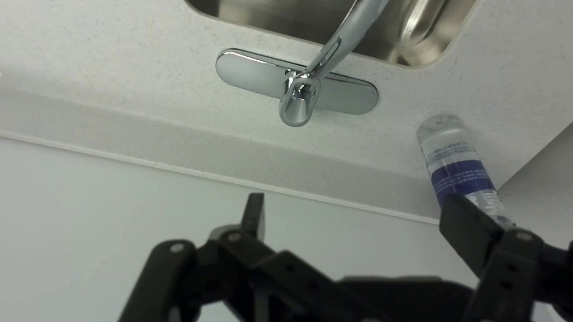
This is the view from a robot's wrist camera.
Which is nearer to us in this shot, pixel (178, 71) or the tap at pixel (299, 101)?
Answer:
The tap at pixel (299, 101)
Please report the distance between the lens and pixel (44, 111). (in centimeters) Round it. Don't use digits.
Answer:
Fifty-three centimetres
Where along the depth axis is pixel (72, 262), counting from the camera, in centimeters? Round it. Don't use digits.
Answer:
Forty centimetres
